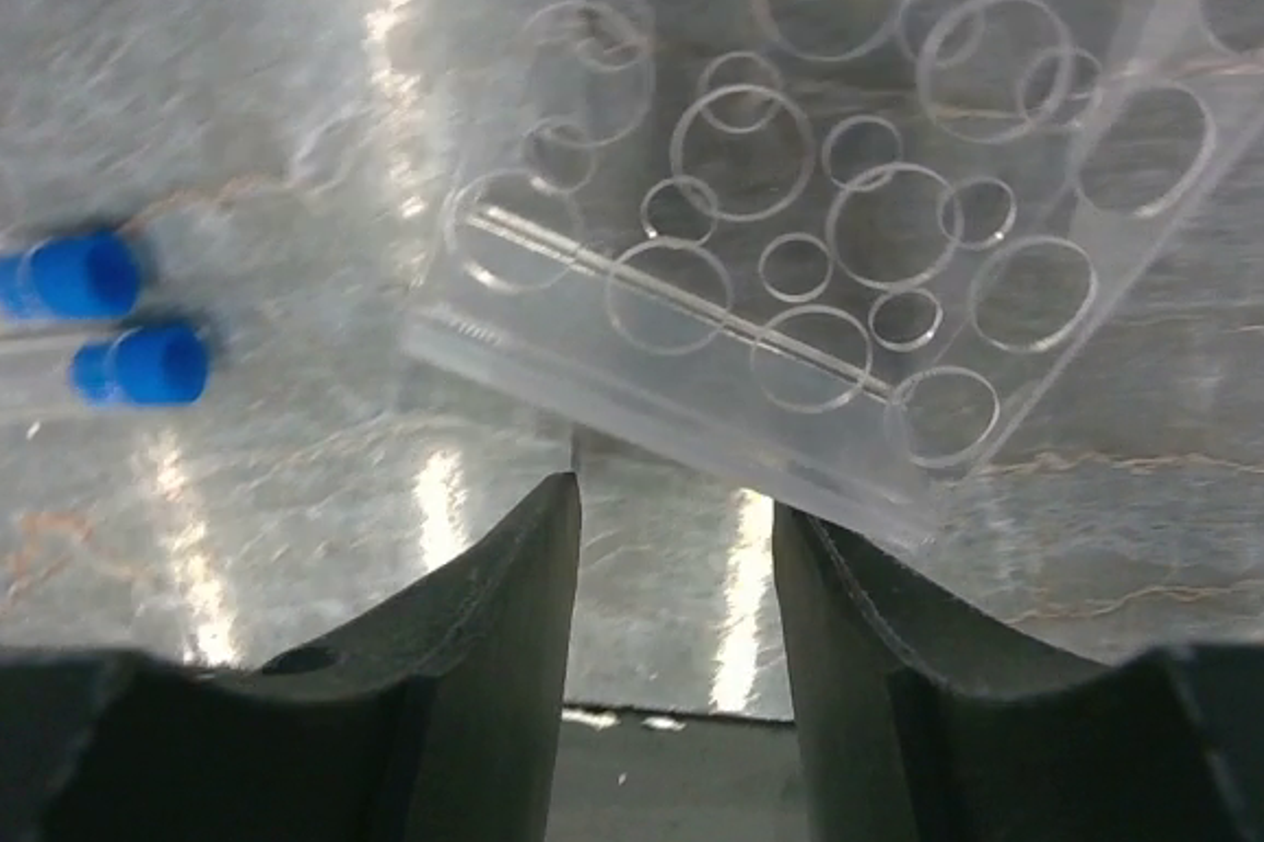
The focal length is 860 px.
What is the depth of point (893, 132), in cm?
12.2
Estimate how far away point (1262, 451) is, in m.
0.149
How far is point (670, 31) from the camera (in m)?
0.116
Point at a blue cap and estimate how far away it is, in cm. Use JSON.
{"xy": [149, 366], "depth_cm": 13.5}
